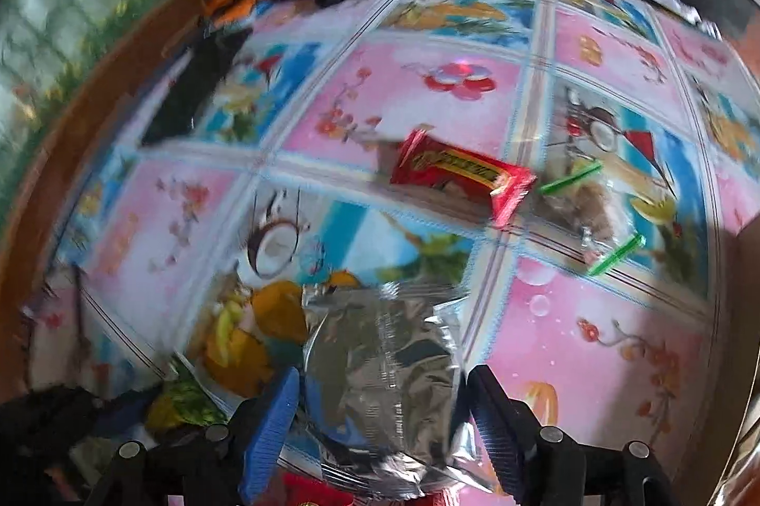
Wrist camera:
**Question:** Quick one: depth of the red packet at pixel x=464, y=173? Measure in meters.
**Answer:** 0.136

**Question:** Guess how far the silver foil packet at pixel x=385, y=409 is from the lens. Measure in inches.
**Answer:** 3.9

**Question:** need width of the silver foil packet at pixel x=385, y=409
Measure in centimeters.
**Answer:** 5.4

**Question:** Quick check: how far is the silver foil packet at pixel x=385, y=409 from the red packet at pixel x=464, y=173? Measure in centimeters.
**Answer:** 10.5

